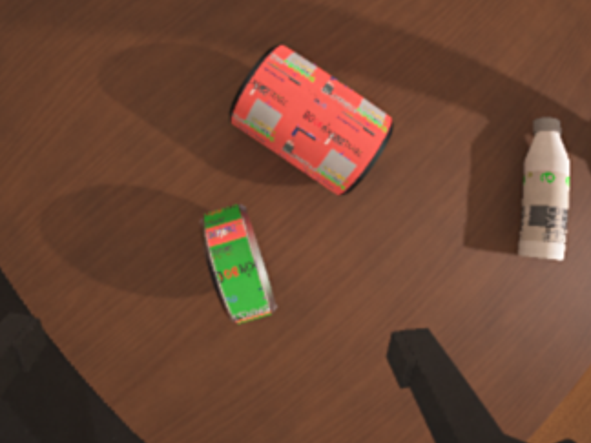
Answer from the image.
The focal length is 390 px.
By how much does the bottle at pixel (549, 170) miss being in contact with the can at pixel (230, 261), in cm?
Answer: 23.9 centimeters
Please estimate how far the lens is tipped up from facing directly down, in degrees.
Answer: 7 degrees
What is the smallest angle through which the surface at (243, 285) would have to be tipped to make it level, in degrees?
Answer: 14 degrees
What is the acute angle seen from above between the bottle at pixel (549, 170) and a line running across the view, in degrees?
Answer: 82 degrees
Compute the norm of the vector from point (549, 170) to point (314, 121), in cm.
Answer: 23.7 centimeters
